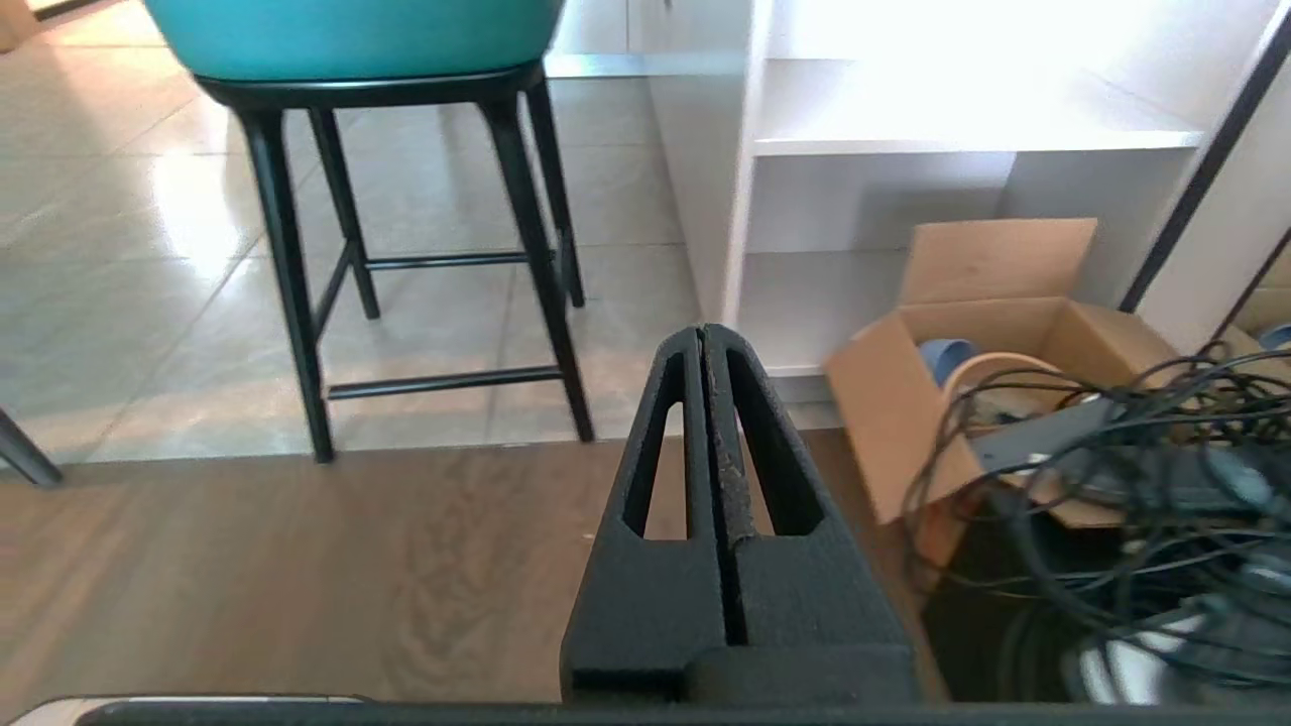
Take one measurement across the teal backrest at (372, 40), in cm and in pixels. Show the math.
True span: about 36.4 cm
Endpoints: (167, 40), (550, 40)
Span in the image = 550 - 167 = 383 px
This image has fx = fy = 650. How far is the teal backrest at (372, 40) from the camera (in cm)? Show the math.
Depth = focal length * true span / span in the image = 650 * 36.4 / 383 = 61.8 cm
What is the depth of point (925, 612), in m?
0.78
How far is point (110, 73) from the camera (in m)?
2.49
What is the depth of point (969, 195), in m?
1.16
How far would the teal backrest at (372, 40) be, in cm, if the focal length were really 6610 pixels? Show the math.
Depth = focal length * true span / span in the image = 6610 * 36.4 / 383 = 628.2 cm
